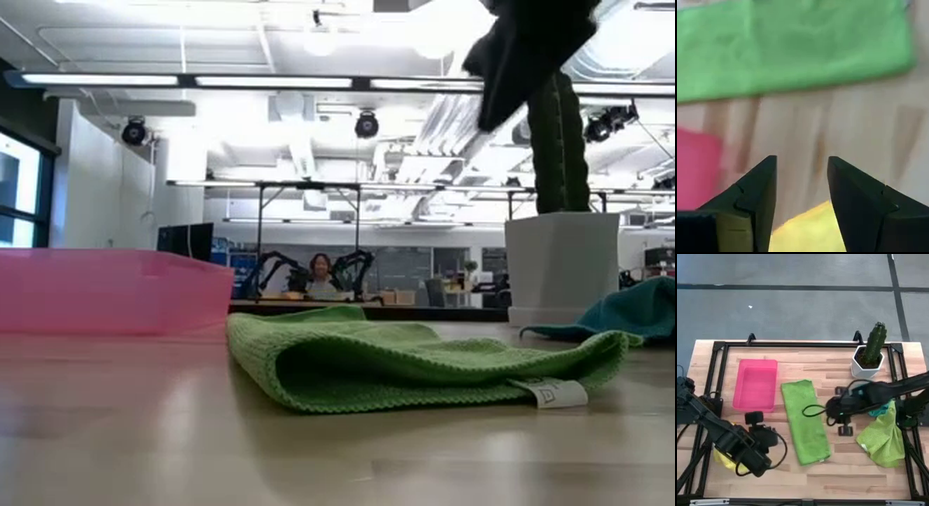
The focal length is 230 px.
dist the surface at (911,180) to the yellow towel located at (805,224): 5.9 inches.
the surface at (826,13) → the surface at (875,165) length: 8.5 inches.
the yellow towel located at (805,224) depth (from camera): 12.0 inches.
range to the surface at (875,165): 12.1 inches.
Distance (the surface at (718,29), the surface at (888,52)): 9.9 inches.
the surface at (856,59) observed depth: 12.2 inches.
